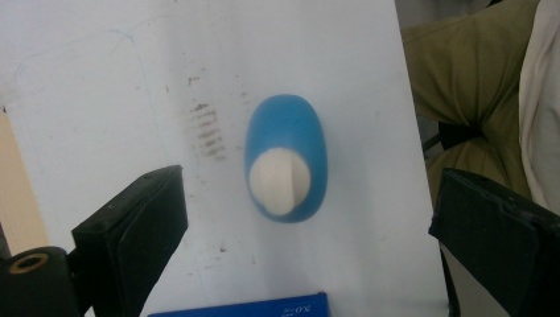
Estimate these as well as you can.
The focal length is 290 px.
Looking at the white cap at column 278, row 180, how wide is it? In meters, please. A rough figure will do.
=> around 0.03 m
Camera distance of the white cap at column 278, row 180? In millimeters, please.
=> around 143 mm
